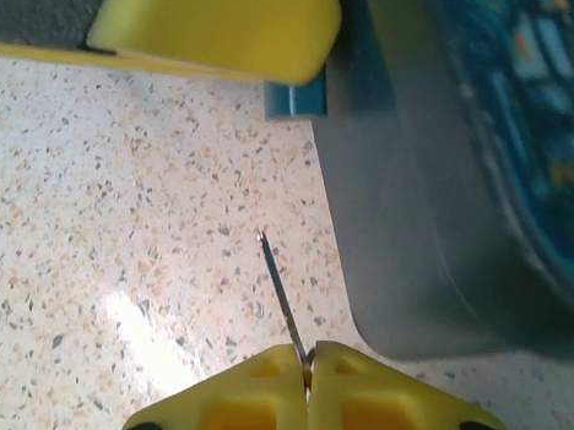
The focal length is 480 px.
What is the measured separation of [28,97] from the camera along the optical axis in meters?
0.21

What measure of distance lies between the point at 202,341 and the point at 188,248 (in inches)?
1.28

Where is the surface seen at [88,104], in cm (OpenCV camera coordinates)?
(-8.3, -4.7, 20.2)

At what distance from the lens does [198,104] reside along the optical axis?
0.19 metres

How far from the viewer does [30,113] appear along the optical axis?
21.0 cm

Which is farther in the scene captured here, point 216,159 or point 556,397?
point 216,159

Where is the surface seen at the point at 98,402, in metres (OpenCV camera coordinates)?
(-0.064, 0.063, 0.167)

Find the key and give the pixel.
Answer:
[281,297]

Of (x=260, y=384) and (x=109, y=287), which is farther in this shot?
(x=109, y=287)

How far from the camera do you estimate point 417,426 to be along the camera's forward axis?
66mm

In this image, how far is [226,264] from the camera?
167mm

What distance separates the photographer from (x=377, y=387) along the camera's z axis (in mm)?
73

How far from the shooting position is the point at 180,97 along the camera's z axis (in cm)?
19.0

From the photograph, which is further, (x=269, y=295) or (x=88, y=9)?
(x=269, y=295)

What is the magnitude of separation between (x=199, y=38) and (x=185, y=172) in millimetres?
121

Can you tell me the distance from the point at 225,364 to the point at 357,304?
5.0 cm

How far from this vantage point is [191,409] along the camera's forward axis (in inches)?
2.72

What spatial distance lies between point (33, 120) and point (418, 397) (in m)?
0.20
